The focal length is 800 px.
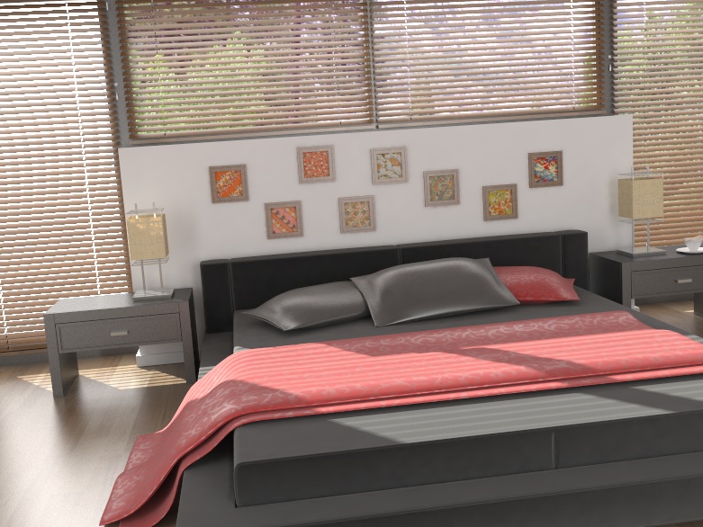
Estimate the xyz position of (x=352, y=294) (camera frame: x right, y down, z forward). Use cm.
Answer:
(0, 15, 386)

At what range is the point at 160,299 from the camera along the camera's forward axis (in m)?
4.05

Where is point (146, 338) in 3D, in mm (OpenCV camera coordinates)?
(-1022, 374, 3962)

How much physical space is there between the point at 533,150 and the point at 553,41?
2.52 feet

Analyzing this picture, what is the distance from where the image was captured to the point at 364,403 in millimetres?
2565

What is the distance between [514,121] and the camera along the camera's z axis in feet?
15.9

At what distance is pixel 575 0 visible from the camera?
4.76 m

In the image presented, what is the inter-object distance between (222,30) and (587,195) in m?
2.29

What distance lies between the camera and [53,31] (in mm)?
4355

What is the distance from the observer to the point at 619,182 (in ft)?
14.8

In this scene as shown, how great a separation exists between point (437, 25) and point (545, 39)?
66cm

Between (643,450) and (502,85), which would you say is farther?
(502,85)

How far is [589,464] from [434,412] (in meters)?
0.48

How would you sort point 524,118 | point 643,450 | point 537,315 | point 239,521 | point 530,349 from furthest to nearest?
point 524,118, point 537,315, point 530,349, point 643,450, point 239,521

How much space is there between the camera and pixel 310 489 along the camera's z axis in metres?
2.23

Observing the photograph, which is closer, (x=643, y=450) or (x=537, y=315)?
(x=643, y=450)

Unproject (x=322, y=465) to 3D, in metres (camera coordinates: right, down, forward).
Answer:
(-0.08, 0.56, 2.23)

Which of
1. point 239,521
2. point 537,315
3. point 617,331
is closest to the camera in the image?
point 239,521

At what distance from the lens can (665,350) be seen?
2.84 metres

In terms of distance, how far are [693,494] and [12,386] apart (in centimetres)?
335

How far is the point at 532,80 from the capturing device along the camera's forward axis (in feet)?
15.7

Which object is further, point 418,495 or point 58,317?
point 58,317

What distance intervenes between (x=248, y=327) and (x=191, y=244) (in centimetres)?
79
